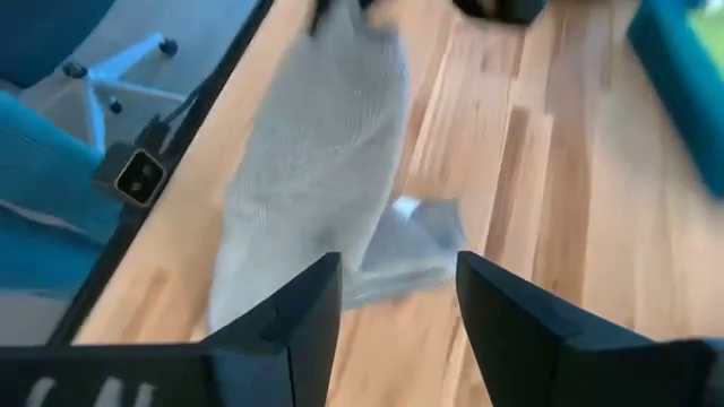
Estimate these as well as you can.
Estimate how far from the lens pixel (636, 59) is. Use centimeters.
42.0
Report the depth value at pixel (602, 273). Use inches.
12.7
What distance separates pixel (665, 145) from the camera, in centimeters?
37.4
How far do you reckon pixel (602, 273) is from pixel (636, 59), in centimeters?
26.9
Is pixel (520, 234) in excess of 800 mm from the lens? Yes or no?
no
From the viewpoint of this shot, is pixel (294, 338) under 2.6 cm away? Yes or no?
no
